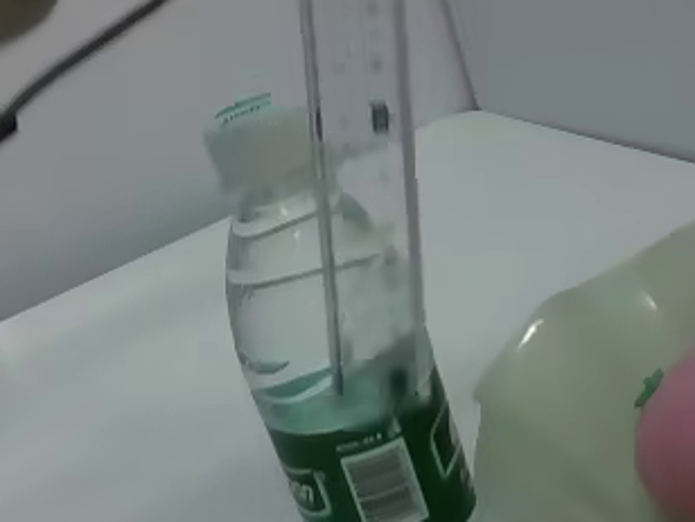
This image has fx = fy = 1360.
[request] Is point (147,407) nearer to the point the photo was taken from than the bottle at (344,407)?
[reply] no
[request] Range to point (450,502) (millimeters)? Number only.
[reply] 439
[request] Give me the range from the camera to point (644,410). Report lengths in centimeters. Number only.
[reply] 44.8
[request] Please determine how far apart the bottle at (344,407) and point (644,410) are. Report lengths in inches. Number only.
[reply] 4.1
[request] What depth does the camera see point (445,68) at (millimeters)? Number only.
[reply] 927
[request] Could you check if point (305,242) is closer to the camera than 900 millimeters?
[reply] yes
